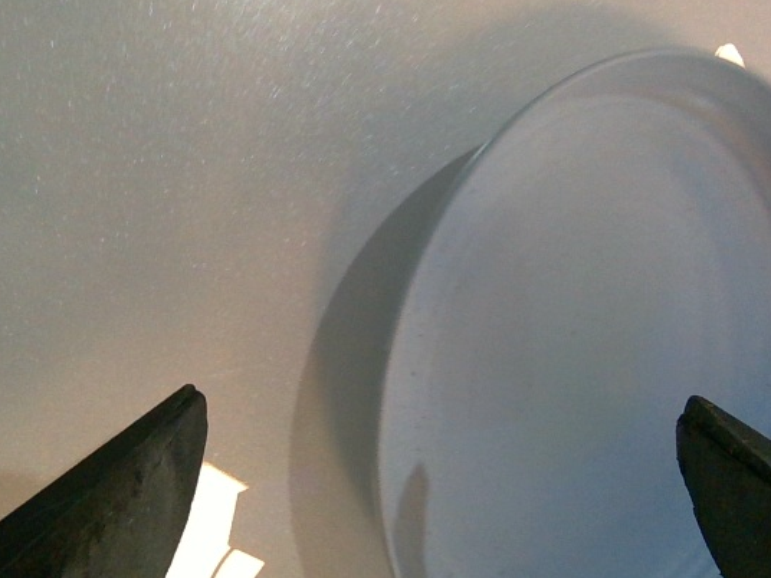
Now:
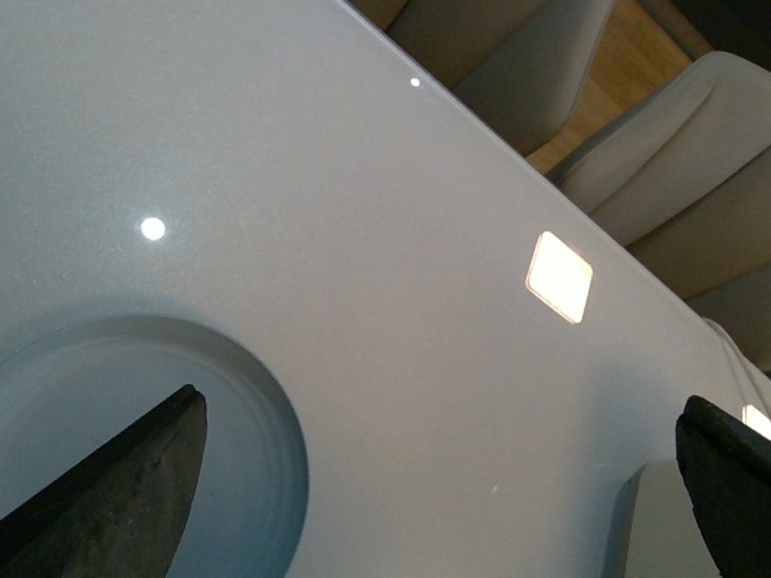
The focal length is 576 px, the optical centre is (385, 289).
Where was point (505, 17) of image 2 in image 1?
out of view
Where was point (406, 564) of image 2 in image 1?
out of view
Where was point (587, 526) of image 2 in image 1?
out of view
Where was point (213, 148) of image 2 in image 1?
out of view
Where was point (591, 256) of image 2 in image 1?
out of view
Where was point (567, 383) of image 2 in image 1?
out of view
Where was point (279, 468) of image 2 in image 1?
out of view
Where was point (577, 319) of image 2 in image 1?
out of view
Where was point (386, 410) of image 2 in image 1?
out of view
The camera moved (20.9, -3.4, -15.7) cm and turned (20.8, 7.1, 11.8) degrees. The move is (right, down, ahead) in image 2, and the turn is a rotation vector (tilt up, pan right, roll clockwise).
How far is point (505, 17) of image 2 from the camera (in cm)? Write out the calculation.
Same point in image 1: out of view, so can't triangulate
Estimated depth ≈ 68.8 cm
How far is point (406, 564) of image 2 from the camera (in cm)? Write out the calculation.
Same point in image 1: out of view, so can't triangulate
Estimated depth ≈ 40.7 cm
